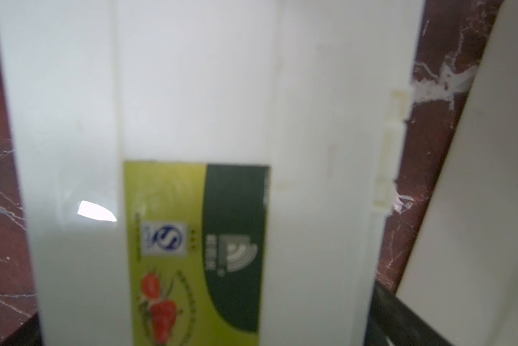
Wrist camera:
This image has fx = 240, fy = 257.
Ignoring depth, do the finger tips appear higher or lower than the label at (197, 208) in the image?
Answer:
Lower
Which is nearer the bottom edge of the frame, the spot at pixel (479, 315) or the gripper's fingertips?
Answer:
The spot at pixel (479, 315)
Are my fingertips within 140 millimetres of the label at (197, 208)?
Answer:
Yes
